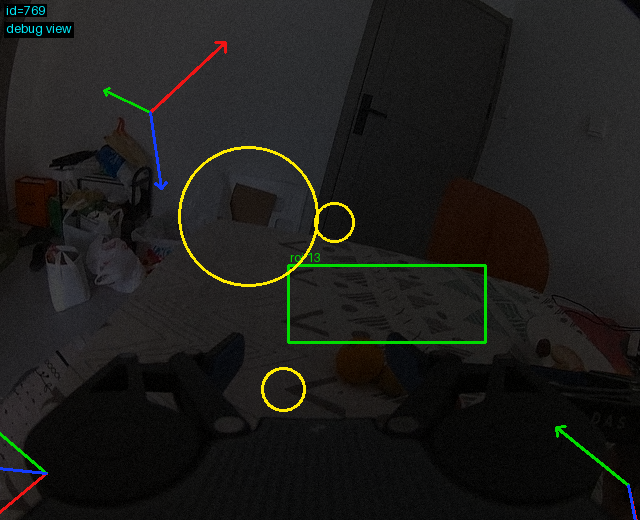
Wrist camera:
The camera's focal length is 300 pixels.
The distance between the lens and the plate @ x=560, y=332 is 12.9 inches.
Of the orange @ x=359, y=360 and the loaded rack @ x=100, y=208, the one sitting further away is the loaded rack.
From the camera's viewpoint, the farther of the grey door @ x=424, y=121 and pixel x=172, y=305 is the grey door @ x=424, y=121.
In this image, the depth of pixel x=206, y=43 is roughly 46.7 inches.
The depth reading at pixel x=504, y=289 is 19.5 inches.
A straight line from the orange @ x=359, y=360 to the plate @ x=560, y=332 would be 13.9 inches long.
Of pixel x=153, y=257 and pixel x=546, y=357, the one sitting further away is pixel x=153, y=257.
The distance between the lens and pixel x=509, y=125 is 49.7 inches.
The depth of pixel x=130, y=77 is 47.4 inches.
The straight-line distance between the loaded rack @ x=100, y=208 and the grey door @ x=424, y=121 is 72.4 inches.
